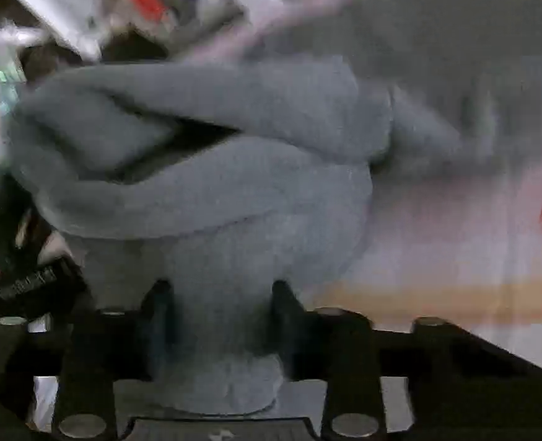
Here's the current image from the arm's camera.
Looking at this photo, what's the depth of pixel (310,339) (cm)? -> 9.3
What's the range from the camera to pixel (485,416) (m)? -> 0.059
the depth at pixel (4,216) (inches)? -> 20.2
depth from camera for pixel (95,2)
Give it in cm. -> 74.9
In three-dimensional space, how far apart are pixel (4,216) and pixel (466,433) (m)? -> 0.583
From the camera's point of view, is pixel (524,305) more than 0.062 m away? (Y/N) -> Y
